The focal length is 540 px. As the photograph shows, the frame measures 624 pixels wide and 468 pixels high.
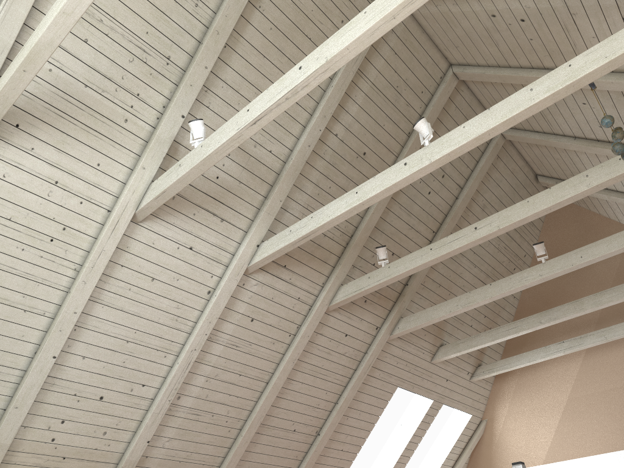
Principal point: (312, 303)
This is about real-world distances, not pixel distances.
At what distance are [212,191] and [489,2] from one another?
54.1 inches

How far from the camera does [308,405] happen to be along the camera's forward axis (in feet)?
10.7

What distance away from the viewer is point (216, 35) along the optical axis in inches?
80.2

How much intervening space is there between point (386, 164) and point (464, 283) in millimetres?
1205

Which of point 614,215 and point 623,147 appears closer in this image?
point 623,147

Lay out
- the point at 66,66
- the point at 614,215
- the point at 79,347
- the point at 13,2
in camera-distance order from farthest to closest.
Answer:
1. the point at 614,215
2. the point at 79,347
3. the point at 66,66
4. the point at 13,2

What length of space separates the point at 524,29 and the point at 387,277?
1.23 metres

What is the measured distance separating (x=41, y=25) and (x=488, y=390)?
3997 millimetres

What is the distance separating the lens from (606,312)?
3.88 metres

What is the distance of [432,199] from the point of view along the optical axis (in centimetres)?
315

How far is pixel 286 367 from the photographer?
295 centimetres

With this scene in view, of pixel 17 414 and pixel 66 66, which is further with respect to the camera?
pixel 17 414

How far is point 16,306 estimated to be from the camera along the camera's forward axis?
6.73 ft

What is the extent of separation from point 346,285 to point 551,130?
1.41m

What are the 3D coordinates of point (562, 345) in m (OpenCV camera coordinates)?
(1.78, 0.30, 3.82)

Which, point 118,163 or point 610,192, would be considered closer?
point 118,163

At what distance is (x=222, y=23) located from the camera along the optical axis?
203 cm

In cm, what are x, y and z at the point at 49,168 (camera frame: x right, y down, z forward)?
(-95, -49, 193)

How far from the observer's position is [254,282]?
104 inches

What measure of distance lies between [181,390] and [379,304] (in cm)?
128

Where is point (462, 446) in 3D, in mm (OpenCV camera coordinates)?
(1291, 1227, 4588)

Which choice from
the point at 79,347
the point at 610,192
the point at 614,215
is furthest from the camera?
the point at 614,215

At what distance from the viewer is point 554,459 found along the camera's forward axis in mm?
4373
